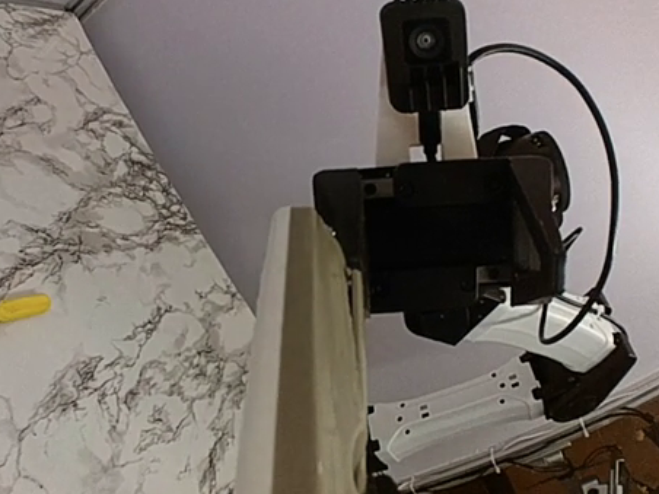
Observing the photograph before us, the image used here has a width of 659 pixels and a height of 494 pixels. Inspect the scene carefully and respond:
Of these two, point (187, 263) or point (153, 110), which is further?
point (153, 110)

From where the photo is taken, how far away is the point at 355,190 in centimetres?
19.9

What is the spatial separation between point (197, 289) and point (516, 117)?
0.492 m

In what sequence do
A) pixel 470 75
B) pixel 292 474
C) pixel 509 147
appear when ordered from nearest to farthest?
pixel 292 474 < pixel 470 75 < pixel 509 147

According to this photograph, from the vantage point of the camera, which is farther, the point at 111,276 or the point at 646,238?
the point at 646,238

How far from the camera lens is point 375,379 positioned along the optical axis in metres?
0.788

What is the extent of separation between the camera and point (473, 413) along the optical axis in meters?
0.501

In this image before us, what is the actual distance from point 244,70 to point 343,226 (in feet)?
1.897

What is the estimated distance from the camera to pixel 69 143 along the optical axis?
21.45 inches

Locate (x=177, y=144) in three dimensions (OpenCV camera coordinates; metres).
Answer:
(-0.239, -0.160, 0.739)

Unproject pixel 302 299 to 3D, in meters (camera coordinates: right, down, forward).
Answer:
(-0.006, 0.011, 0.102)

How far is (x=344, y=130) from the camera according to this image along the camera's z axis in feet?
2.231

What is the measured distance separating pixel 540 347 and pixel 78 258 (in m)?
0.464

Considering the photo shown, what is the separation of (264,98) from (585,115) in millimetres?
457

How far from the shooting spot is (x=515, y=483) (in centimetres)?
205.8

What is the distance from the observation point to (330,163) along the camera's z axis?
69.8 centimetres

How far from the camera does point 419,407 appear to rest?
53.2cm

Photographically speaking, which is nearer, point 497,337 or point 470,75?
point 470,75

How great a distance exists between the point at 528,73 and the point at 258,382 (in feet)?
2.117

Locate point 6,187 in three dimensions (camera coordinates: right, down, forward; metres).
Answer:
(-0.331, -0.061, 0.430)

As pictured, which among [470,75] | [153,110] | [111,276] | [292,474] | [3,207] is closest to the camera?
[292,474]

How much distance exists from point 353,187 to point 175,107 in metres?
0.612

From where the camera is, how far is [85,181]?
1.783 feet
